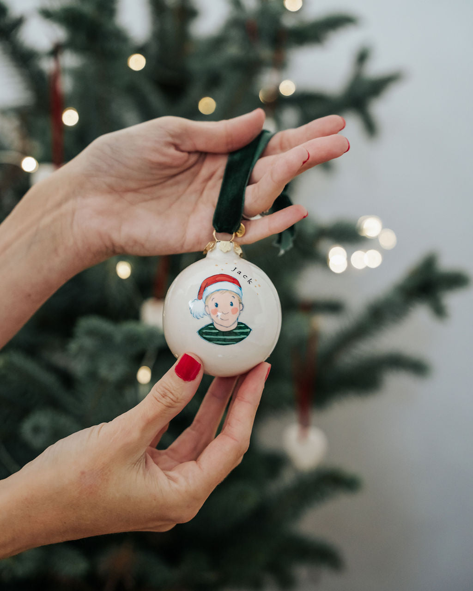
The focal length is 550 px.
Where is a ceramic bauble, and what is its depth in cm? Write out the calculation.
Pixel: (222, 312)
Edges: (210, 244), (236, 375)
Size in the image = √((236 − 210)² + (375 − 244)²) = 134 px
Real size ≈ 7.9 cm
Depth = focal length × real size ÷ size in the image = 550 × 7.9 ÷ 134 = 32.4 cm
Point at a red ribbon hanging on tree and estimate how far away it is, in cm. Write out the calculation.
Pixel: (306, 375)
Edges: (301, 432), (303, 305)
Size in the image = √((303 − 301)² + (432 − 305)²) = 127 px
Real size ≈ 12.4 cm
Depth = focal length × real size ÷ size in the image = 550 × 12.4 ÷ 127 = 53.7 cm
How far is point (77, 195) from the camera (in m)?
0.397
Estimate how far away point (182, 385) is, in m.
0.308
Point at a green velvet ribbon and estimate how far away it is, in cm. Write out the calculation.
Pixel: (238, 188)
Edges: (240, 148), (280, 253)
Size in the image = √((280 − 240)² + (253 − 148)²) = 112 px
Real size ≈ 7.4 cm
Depth = focal length × real size ÷ size in the image = 550 × 7.4 ÷ 112 = 36.3 cm
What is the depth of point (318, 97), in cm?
53.9
